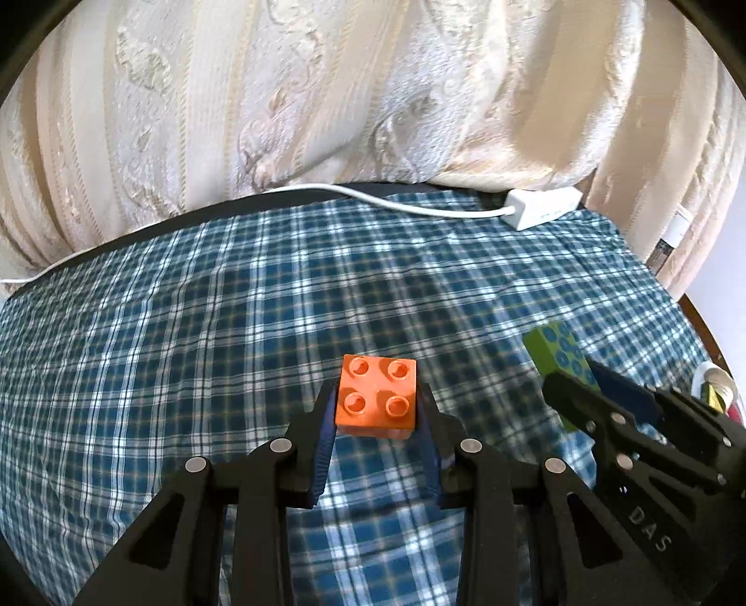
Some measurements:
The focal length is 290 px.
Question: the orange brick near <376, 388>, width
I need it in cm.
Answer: I'd put it at 3.1 cm.

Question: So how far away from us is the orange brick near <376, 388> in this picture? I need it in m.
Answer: Roughly 0.112 m.

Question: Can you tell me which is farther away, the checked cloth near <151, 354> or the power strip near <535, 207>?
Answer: the power strip

